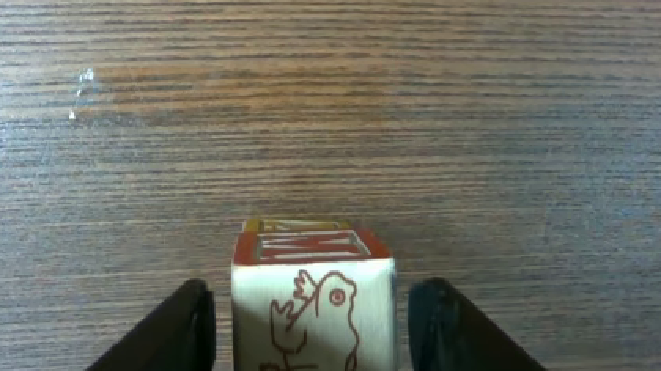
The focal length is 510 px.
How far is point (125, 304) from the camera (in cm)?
14.7
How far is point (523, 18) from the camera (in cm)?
15.9
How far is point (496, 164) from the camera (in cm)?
15.8
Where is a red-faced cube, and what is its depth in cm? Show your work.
Location: (313, 307)
Opposite edges: (233, 313), (394, 313)
Apparent size = 394 − 233 = 161 px
True size ≈ 2.8 cm
Distance from the camera = focal length × true size ÷ apparent size = 510 × 2.8 ÷ 161 = 8.9 cm
